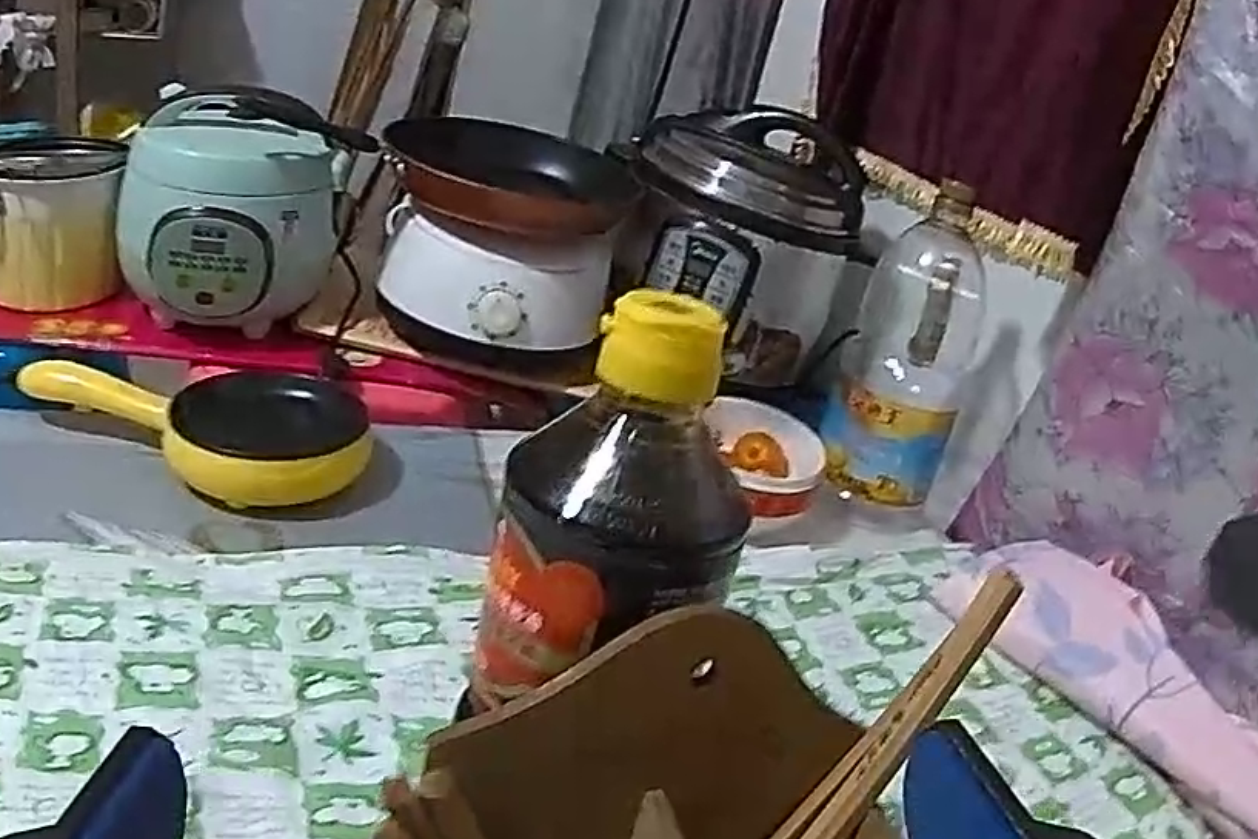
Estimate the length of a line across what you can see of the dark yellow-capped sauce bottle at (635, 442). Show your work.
Physical size ≈ 10.0 cm
Opposite edges: (599, 648), (663, 292)
Size in the image = √((663 − 599)² + (648 − 292)²) = 362 px
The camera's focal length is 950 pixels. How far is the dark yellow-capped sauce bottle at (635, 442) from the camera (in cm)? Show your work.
Distance = focal length × physical size / size in the image = 950 × 10.0 / 362 = 26.2 cm
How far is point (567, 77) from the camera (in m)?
2.13
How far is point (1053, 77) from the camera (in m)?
0.64
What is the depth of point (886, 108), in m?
0.95
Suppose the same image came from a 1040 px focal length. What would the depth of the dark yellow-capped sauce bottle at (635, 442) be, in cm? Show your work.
Distance = focal length × physical size / size in the image = 1040 × 10.0 / 362 = 28.7 cm
